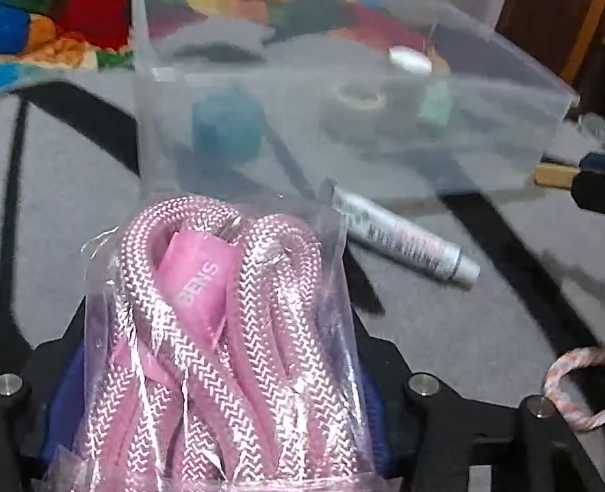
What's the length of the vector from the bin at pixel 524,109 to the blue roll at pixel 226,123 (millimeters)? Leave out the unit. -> 167
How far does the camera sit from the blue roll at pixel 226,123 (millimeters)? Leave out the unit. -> 148
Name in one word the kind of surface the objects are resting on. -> Fabric
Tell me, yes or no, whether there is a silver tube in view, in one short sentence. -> Yes, a silver tube is lying beside the clear container.
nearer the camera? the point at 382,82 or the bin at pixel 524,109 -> point at 382,82
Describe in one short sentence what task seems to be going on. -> A gripper seems to be picking up or moving a bagged pink cord, perhaps to put it in the clear container.
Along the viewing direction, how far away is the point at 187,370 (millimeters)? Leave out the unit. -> 87
